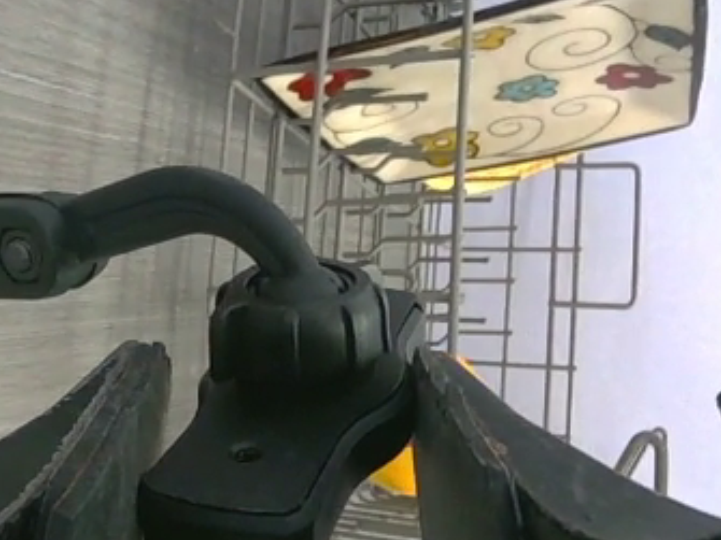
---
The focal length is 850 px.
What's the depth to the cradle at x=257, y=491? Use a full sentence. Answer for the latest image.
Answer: Looking through the camera, the cradle at x=257, y=491 is about 11.2 centimetres away.
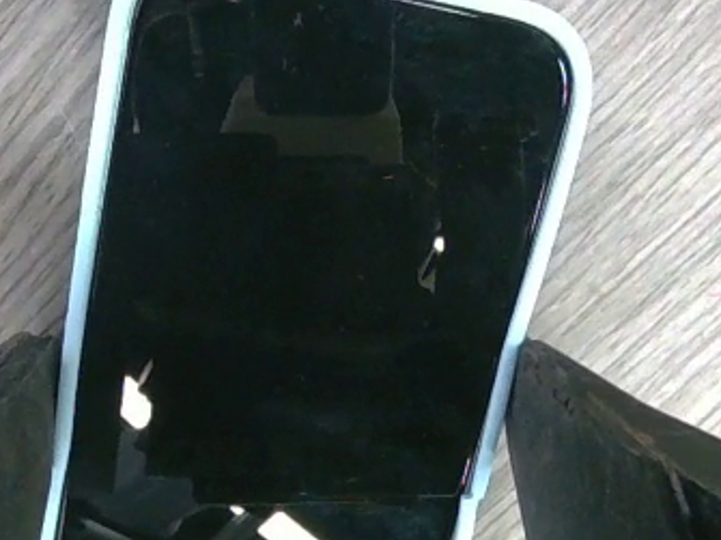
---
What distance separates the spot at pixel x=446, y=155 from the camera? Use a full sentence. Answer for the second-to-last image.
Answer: The range from the camera to the spot at pixel x=446, y=155 is 57.3 centimetres.
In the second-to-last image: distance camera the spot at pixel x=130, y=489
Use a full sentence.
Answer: The spot at pixel x=130, y=489 lies at roughly 11.2 centimetres from the camera.
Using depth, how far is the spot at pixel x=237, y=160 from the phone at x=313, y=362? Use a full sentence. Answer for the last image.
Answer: Going straight from the spot at pixel x=237, y=160 to the phone at x=313, y=362 covers 3.6 centimetres.
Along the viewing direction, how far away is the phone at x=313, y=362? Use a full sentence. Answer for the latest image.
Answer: The camera is separated from the phone at x=313, y=362 by 14.2 centimetres.
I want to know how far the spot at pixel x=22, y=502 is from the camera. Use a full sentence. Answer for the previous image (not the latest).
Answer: In camera coordinates, the spot at pixel x=22, y=502 has a depth of 7.5 centimetres.
